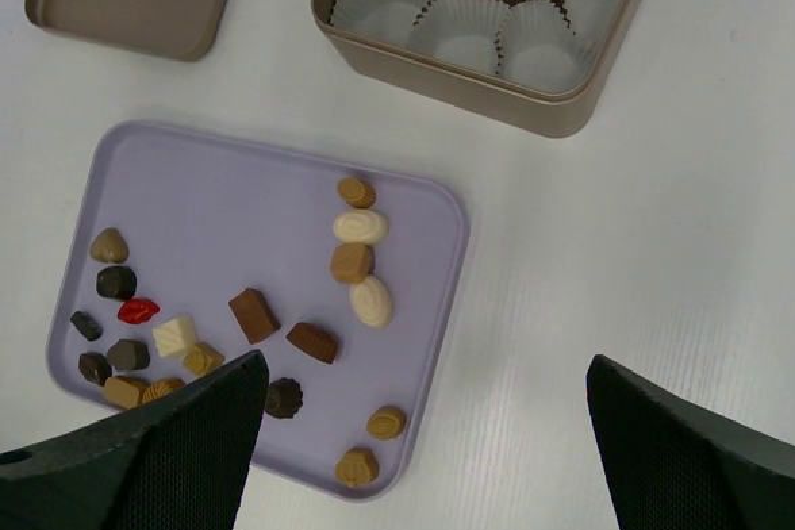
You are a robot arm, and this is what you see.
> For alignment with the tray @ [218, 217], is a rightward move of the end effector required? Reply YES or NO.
NO.
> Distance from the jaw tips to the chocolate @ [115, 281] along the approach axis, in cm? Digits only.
18.5
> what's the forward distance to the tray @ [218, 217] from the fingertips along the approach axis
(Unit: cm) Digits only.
22.2
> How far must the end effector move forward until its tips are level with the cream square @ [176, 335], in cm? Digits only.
14.4
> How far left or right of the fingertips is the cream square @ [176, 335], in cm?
left 18.7
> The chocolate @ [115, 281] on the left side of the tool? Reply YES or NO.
YES.
